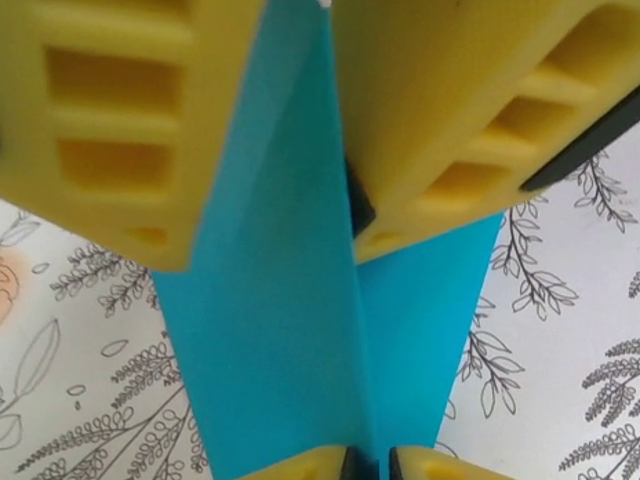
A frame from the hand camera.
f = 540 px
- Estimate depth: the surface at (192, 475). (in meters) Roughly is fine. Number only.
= 0.12
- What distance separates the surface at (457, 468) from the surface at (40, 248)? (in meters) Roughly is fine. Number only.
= 0.13
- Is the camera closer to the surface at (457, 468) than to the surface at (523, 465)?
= Yes
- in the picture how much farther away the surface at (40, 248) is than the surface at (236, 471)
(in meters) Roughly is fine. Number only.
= 0.04
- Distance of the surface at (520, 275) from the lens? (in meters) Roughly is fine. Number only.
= 0.13
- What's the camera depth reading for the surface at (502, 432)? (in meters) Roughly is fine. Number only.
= 0.11
